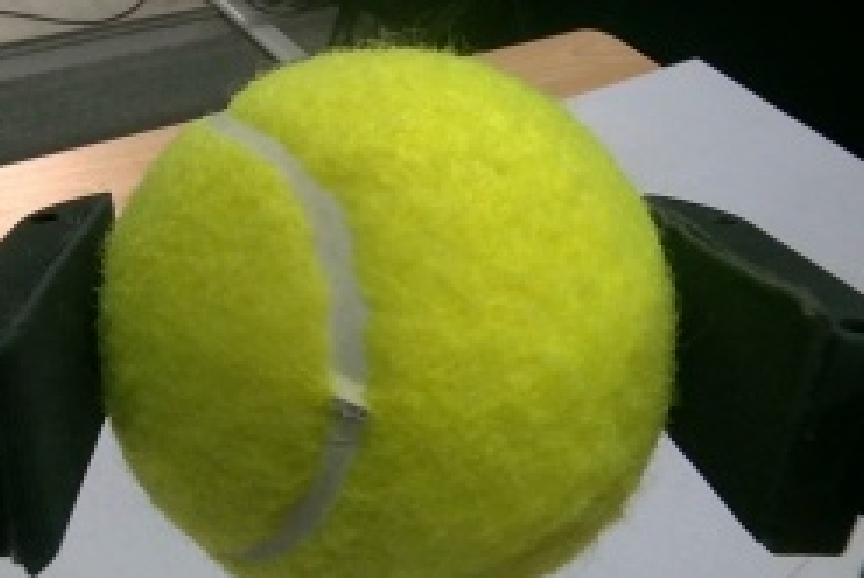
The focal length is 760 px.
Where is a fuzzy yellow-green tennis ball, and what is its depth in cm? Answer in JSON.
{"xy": [390, 303], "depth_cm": 7.3}
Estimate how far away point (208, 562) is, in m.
0.27
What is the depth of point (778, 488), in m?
0.08
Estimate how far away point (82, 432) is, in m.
0.09
